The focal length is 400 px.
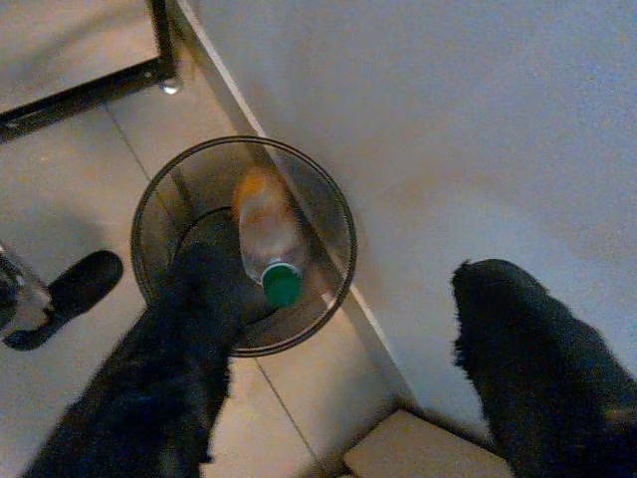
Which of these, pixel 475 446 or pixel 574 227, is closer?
pixel 574 227

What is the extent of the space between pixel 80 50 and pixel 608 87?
2.275ft

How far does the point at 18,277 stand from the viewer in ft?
1.352

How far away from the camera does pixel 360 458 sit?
25.46 inches

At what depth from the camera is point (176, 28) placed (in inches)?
25.88

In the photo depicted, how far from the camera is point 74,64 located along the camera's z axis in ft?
2.016

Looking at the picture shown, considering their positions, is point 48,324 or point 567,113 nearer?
point 567,113

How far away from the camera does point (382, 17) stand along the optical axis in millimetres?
295

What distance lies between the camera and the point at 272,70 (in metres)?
0.486

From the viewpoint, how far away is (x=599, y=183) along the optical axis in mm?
217

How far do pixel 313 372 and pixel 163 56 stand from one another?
582 millimetres

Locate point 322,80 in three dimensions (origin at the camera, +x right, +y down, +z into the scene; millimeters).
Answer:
(6, -156, 404)

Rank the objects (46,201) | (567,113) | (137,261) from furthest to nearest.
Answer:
1. (46,201)
2. (137,261)
3. (567,113)

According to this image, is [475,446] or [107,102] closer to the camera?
[475,446]

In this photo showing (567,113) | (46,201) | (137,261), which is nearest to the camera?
(567,113)

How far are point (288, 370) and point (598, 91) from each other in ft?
1.945

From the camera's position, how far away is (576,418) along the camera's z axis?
0.060 m

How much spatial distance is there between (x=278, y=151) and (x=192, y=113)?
9.43 inches

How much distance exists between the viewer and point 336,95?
397 mm

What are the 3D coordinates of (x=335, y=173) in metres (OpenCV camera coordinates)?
(0.022, -0.073, 0.480)

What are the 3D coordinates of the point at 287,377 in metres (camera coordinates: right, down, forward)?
(-0.050, 0.237, 0.672)

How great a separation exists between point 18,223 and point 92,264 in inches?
4.87

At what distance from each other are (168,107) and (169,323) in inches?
27.37
